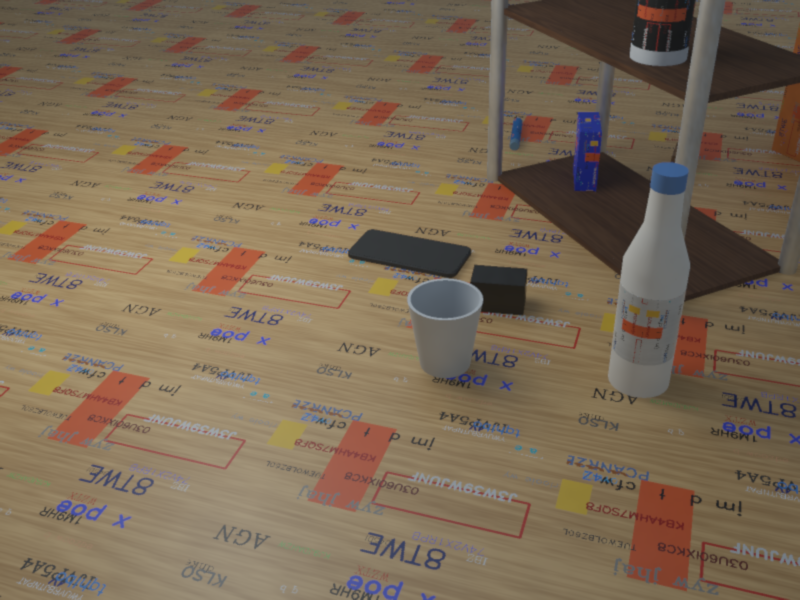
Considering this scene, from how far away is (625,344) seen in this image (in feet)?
2.735

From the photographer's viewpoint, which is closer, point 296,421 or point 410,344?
point 296,421

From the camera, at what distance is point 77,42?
191.5 centimetres

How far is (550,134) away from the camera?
141.0 centimetres

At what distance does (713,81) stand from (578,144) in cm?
31.2

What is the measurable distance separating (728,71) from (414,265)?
0.411 metres

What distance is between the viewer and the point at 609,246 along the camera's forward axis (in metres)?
1.089

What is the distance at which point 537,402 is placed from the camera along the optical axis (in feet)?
2.804

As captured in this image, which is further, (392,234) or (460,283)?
(392,234)

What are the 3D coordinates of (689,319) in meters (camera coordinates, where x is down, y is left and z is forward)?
(0.022, -0.321, 0.965)

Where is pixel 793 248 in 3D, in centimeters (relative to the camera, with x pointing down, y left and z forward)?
(-6.0, -46.0, 101.6)

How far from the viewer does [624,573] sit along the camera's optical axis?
0.680 meters

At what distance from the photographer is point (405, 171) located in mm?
1308

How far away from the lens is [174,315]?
1.002m

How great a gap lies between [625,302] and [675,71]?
10.78 inches

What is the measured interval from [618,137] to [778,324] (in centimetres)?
52.9

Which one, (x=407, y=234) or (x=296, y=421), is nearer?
(x=296, y=421)

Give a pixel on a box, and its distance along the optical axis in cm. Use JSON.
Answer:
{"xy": [587, 151], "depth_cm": 118.5}
